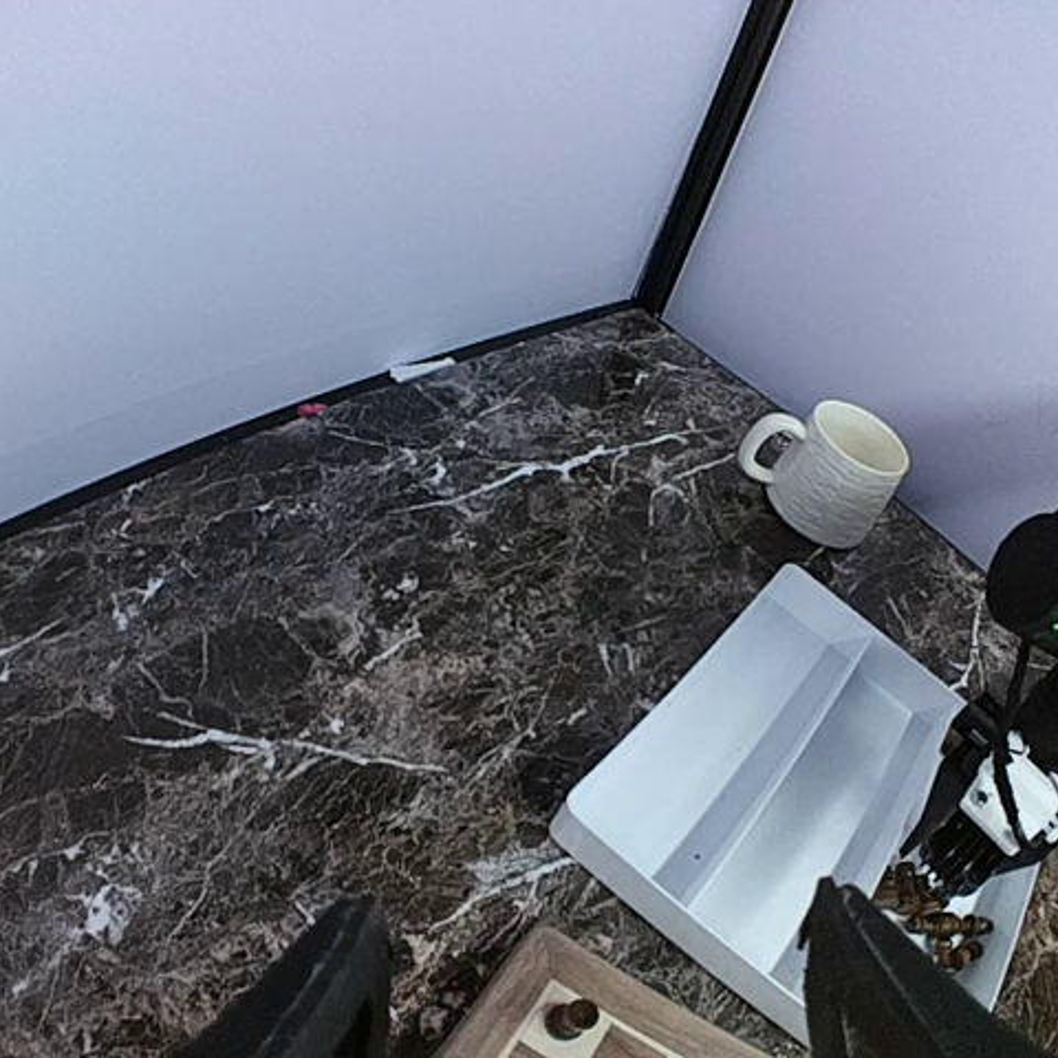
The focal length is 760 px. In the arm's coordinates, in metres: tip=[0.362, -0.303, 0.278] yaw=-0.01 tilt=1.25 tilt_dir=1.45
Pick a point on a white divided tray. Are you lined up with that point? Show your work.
White divided tray: at (779, 772)
Where the gripper would land if lowered vertically: below the picture
Offset right in the picture: about 0.195 m
Offset up in the picture: about 0.183 m
Picture right, in the arm's axes = (cos(yaw), sin(yaw)) = (cos(-0.01), sin(-0.01)) = (1.000, -0.010)
Picture up, in the arm's axes = (-sin(yaw), cos(yaw)) = (0.010, 1.000)
Move = offset right * picture right + offset up * picture up = 0.195 * (1.000, -0.010) + 0.183 * (0.010, 1.000) = (0.197, 0.181) m
New position = tip + move = (0.362, -0.303) + (0.197, 0.181) = (0.559, -0.122) m
Length of the move = sqrt(0.197^2 + 0.181^2) = 0.268 m
Lined up (within 0.02 m)? 0.268 >= 0.02, so no
